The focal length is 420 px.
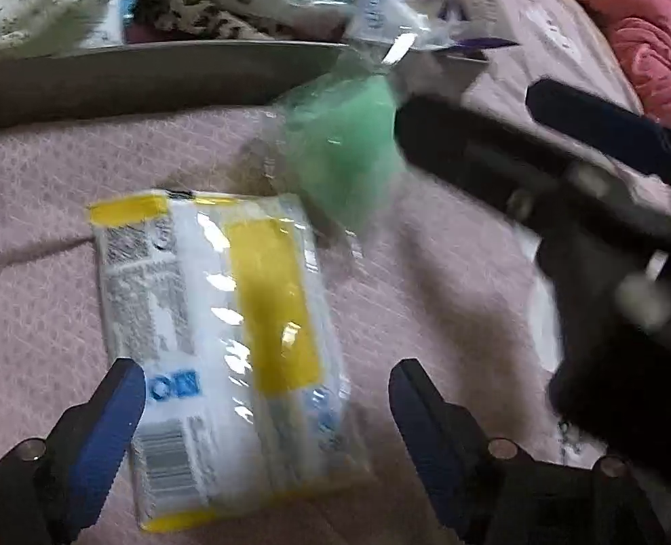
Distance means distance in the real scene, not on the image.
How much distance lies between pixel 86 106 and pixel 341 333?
0.126m

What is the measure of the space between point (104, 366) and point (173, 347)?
2.5 cm

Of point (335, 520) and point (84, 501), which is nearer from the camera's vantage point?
point (84, 501)

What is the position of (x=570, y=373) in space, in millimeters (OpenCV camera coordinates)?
(34, 14, 51)

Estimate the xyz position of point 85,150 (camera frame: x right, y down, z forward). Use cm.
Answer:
(-8.9, -4.4, 12.6)

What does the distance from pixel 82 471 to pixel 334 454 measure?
81 mm

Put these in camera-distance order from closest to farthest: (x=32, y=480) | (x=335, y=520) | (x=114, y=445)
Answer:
(x=32, y=480), (x=114, y=445), (x=335, y=520)

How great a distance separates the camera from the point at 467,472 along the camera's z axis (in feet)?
0.241

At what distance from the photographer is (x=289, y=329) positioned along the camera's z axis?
0.132 metres

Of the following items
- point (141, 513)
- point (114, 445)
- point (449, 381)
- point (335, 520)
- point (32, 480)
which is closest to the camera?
point (32, 480)

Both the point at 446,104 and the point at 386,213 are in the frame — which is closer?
the point at 446,104

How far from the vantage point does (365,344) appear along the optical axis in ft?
0.497

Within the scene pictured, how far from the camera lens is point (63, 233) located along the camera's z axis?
4.69 inches

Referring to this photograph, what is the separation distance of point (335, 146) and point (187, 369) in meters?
0.083

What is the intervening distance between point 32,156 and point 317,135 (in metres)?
0.102

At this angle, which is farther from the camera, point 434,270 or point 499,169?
point 434,270

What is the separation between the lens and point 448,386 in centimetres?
15.9

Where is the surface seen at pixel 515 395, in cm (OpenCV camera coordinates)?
(8.4, 5.6, 17.2)

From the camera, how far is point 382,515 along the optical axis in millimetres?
134

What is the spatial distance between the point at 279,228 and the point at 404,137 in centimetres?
6.3

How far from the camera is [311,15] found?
13.9cm

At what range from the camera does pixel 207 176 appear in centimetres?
14.3

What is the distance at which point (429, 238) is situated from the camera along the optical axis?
180 mm
